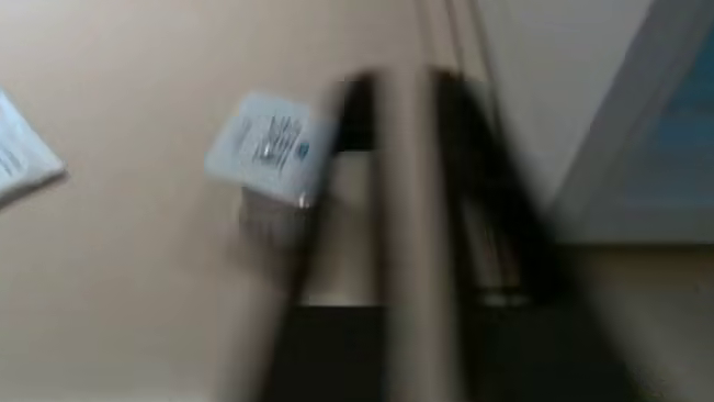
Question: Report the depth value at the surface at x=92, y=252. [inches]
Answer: Approximately 15.4 inches

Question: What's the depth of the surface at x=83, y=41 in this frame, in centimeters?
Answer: Approximately 49.1 centimeters

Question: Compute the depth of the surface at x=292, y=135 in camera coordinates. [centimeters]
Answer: Approximately 37.5 centimeters

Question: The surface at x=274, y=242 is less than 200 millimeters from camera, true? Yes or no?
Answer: No

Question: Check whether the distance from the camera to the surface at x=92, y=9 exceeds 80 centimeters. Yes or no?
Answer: No

